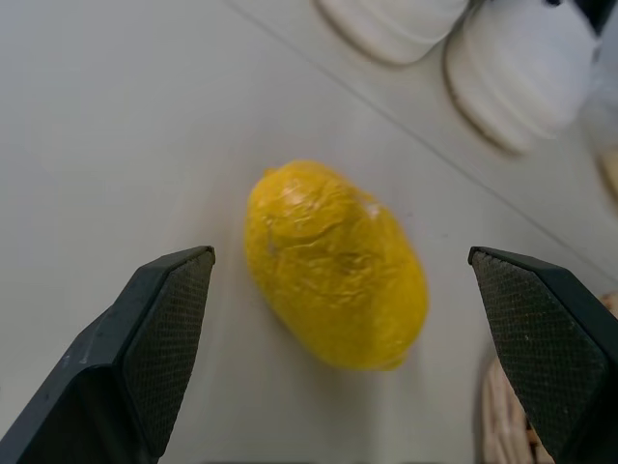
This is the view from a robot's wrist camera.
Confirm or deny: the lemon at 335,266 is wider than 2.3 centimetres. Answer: yes
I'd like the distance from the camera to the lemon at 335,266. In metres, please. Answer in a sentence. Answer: In camera coordinates, the lemon at 335,266 has a depth of 0.119 metres.
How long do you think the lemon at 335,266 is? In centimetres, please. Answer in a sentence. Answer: The estimated length of the lemon at 335,266 is 7.5 centimetres.
